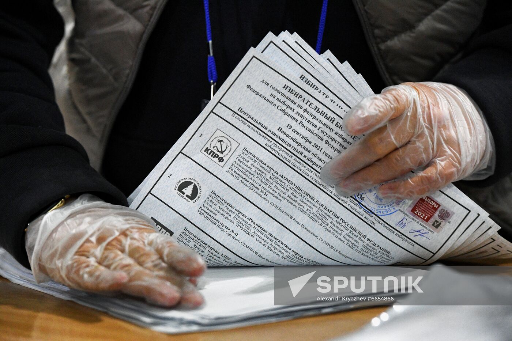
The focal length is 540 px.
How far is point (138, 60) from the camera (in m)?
0.663
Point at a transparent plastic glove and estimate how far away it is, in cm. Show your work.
Location: (111, 254)
Edges: (27, 229), (199, 275)
Apparent size = √((199 − 27)² + (275 − 229)²) = 178 px
Physical size ≈ 14.7 cm
Distance from the camera = focal length × physical size ÷ apparent size = 540 × 14.7 ÷ 178 = 44.6 cm
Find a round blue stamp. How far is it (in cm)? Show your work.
Location: (377, 202)
Edges: (354, 195), (398, 209)
Apparent size = √((398 − 354)² + (209 − 195)²) = 46 px
Physical size ≈ 4.5 cm
Distance from the camera = focal length × physical size ÷ apparent size = 540 × 4.5 ÷ 46 = 52.8 cm
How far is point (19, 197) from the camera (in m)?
0.485
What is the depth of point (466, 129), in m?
0.543
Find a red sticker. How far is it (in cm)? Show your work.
Location: (425, 208)
Edges: (413, 213), (438, 203)
Apparent size = √((438 − 413)² + (213 − 203)²) = 27 px
Physical size ≈ 2.7 cm
Distance from the camera = focal length × physical size ÷ apparent size = 540 × 2.7 ÷ 27 = 54.0 cm
